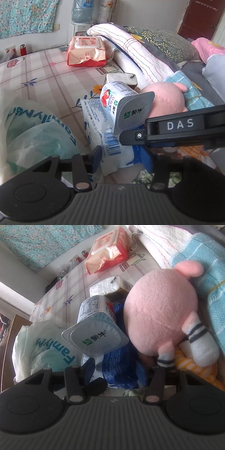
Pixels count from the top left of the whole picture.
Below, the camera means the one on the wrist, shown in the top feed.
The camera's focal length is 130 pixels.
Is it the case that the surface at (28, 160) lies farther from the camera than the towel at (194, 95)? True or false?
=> False
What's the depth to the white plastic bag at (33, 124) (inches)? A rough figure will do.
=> That's 5 in.
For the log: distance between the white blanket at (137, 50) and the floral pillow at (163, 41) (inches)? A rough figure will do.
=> 6 in
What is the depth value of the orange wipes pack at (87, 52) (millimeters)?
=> Looks like 321 mm.
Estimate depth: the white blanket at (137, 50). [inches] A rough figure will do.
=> Depth: 13 in.
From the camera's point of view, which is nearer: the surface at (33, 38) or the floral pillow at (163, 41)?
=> The floral pillow at (163, 41), I think.
